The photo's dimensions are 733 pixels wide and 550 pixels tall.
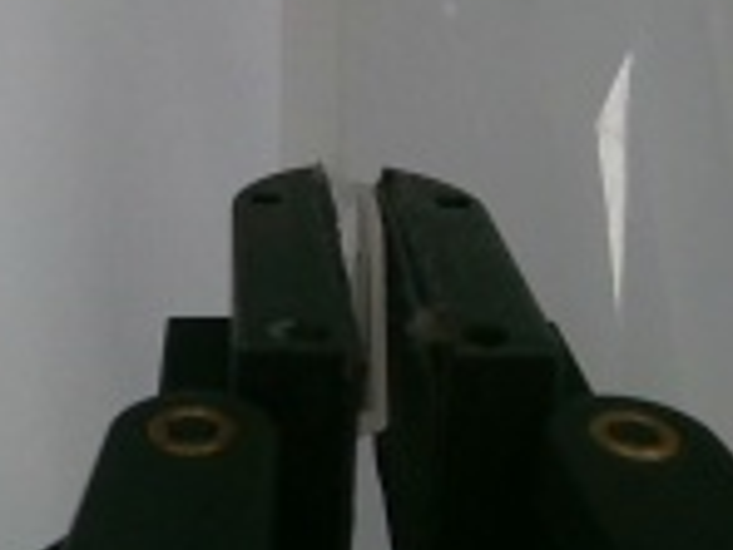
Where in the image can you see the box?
(581, 56)

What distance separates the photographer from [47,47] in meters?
0.165

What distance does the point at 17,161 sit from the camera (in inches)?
6.19

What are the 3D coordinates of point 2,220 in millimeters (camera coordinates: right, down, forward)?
(-54, -8, 153)

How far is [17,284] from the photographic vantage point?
0.151 meters

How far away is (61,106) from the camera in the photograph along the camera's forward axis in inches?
6.37

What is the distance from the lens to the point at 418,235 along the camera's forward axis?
71 millimetres

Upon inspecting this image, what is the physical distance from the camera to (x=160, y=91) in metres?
0.167

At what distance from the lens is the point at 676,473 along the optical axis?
53 millimetres

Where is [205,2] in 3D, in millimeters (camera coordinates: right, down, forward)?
(-27, -45, 174)

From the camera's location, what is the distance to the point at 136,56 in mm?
168
